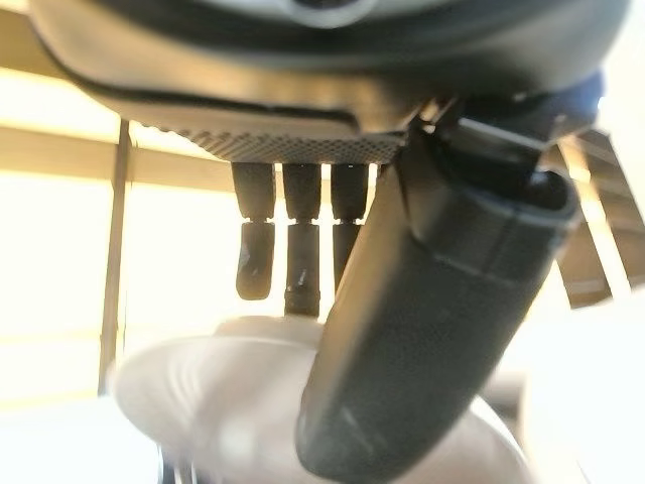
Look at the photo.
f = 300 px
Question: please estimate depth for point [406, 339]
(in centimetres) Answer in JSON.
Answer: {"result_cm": 6.2}

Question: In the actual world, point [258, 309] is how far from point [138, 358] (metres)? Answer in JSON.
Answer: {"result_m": 0.049}

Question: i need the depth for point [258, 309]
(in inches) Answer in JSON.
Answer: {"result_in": 5.4}

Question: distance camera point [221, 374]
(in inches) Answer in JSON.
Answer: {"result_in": 4.7}

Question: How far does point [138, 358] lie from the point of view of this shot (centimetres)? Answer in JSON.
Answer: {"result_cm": 12.2}

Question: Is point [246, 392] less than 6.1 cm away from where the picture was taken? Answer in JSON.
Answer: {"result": false}

